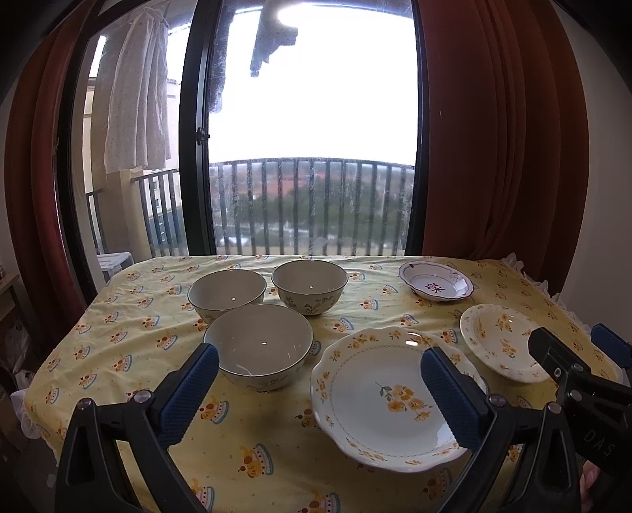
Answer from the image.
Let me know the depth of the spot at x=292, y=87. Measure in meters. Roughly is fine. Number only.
0.58
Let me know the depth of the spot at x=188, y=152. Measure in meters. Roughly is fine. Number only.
0.59
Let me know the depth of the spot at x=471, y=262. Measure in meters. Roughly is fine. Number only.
0.61
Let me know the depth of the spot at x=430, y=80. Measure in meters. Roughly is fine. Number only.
0.45
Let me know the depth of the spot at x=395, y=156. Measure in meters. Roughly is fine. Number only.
0.68
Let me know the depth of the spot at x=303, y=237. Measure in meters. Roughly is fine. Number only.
0.79
